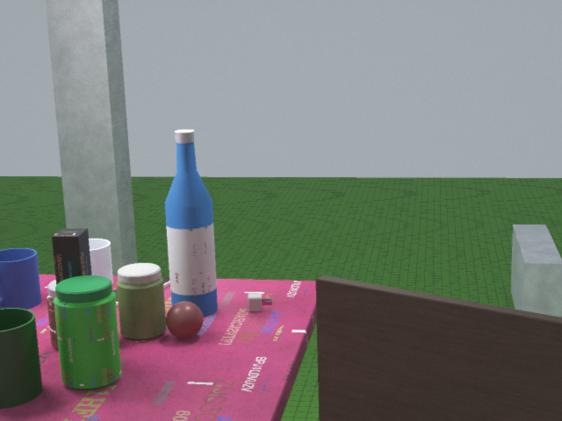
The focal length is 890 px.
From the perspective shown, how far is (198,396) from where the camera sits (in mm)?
1160

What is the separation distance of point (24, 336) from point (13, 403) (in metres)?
0.089

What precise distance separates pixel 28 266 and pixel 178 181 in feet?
1.024

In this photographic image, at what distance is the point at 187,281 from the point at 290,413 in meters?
1.334

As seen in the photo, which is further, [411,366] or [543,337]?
[411,366]

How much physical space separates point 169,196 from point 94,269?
26.2 cm

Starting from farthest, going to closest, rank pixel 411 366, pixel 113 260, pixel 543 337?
pixel 113 260 → pixel 411 366 → pixel 543 337

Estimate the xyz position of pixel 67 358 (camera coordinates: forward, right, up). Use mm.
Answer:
(1176, -283, -196)

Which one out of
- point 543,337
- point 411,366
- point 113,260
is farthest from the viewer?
point 113,260

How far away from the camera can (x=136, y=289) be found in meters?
1.326

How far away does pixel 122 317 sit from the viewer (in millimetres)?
1349

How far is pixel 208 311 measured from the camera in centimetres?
144.6

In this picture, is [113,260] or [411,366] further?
[113,260]

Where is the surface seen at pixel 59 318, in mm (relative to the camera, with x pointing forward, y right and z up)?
(1169, -292, -143)

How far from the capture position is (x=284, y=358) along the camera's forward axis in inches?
50.04

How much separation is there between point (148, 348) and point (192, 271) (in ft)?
0.513

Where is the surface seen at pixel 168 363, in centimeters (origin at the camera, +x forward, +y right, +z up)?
(126.6, -16.1, -21.9)

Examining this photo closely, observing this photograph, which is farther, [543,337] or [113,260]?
[113,260]

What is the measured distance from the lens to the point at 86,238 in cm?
124.6

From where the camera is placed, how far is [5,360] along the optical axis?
1129 millimetres

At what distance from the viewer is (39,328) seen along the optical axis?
4.651 ft

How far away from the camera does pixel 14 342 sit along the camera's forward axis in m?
1.130

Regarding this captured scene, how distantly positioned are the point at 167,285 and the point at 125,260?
1277 millimetres
